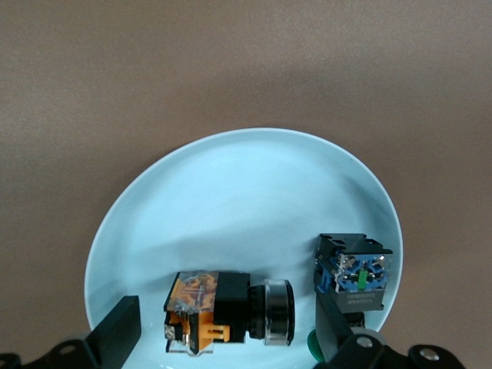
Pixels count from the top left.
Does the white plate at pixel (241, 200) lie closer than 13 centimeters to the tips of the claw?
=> yes
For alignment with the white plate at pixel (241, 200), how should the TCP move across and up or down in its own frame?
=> 0.6 centimeters right; 5.4 centimeters up
